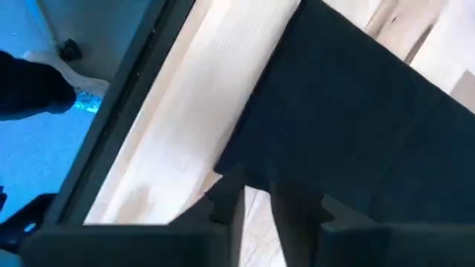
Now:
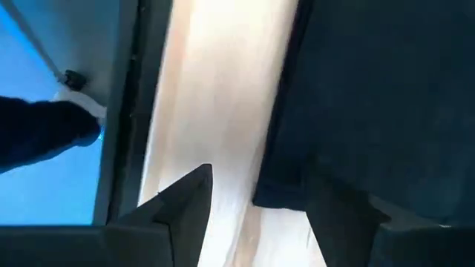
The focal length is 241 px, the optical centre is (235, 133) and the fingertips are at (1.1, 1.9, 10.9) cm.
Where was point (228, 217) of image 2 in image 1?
[190, 179]
